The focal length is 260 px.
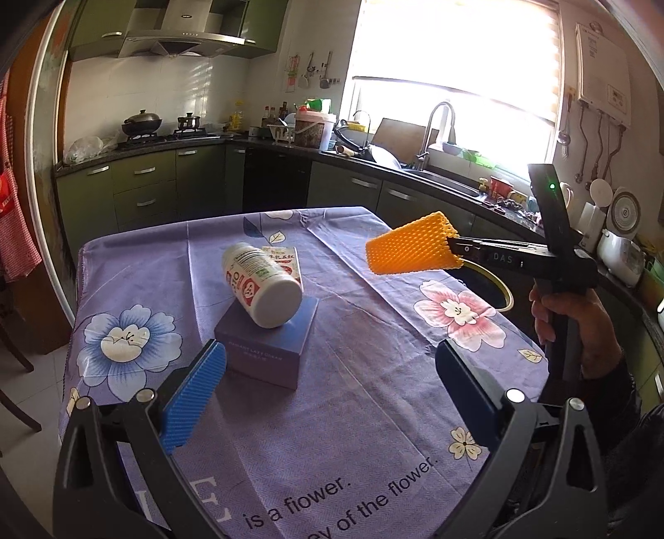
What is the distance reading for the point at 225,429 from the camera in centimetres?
16.8

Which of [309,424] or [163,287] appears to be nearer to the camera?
[309,424]

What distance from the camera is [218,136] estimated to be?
1.594 meters

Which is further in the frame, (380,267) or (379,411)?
(380,267)

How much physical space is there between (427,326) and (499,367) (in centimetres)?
11.9

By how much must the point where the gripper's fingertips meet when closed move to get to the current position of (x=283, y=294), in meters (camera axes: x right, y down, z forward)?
(-0.036, -0.017, 0.064)

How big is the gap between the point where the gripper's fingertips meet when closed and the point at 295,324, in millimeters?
93

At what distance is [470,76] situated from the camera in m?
1.008

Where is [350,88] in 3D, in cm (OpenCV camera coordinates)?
(15.3, -132.6, 149.6)

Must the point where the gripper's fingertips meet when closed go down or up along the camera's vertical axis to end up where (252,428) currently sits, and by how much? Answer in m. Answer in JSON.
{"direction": "down", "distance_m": 0.095}

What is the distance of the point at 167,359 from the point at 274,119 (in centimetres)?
191.1

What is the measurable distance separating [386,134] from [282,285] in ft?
5.077

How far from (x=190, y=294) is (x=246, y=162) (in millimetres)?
1475

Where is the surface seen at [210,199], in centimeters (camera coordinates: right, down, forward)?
(-90.1, -54.9, 172.6)

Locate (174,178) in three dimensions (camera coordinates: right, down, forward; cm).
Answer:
(-105.9, -63.7, 142.3)

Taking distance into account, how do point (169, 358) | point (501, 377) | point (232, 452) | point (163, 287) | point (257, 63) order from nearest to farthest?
point (232, 452), point (169, 358), point (501, 377), point (163, 287), point (257, 63)

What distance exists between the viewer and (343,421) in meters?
0.197

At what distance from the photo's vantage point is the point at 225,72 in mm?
1653

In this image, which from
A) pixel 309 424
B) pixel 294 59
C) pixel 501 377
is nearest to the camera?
pixel 309 424

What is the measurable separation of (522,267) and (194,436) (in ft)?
1.004

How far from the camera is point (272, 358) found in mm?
197

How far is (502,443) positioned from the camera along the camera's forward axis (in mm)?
43

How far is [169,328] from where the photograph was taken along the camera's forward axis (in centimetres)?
24.5

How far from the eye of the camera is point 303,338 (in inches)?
8.04

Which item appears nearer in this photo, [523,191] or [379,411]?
[379,411]

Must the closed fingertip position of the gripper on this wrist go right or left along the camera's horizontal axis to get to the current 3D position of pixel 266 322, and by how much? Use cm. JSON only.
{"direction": "left", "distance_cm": 5.0}

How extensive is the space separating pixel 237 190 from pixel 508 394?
1.871 metres
